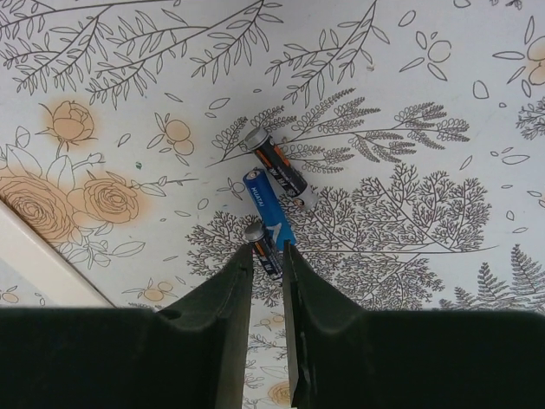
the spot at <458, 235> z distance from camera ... 17.3 cm
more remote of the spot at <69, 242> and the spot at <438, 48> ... The spot at <69, 242>
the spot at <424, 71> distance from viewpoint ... 12.9 cm
